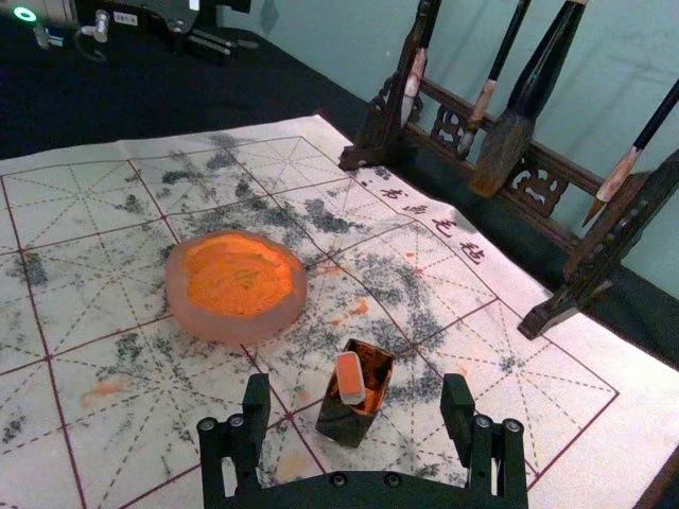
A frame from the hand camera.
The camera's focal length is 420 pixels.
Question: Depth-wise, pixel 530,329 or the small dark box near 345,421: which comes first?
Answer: the small dark box near 345,421

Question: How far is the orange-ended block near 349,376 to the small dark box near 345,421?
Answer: ~3.8 centimetres

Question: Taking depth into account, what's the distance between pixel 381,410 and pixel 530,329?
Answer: ~13.6 centimetres

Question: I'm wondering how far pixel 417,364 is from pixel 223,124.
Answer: ~36.3 centimetres

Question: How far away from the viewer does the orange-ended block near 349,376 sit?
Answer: ~18.0 centimetres

